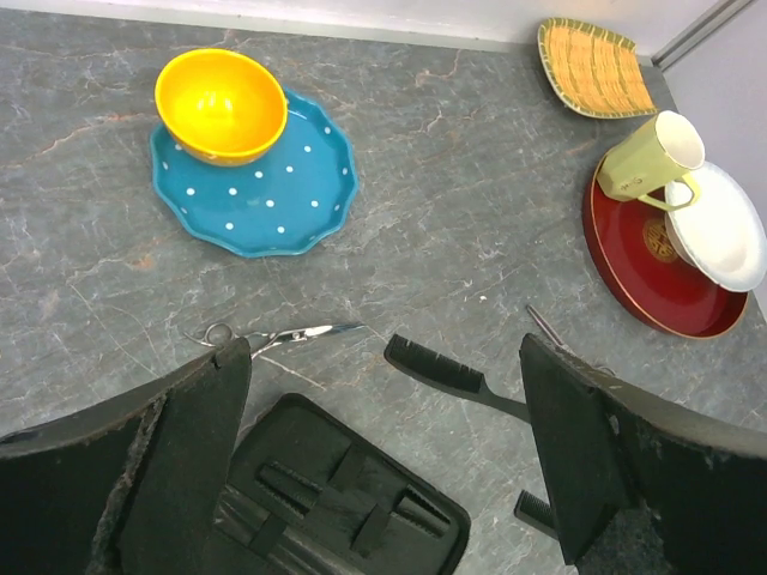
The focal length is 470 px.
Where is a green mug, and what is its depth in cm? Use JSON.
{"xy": [664, 150], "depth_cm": 55.2}
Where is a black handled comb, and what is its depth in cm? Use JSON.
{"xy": [435, 370], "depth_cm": 49.2}
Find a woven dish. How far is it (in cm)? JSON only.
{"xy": [590, 60], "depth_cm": 72.5}
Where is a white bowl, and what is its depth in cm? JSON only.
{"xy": [717, 234], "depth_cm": 69.7}
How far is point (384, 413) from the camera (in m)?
0.461
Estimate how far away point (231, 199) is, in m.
0.455
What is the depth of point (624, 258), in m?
0.639
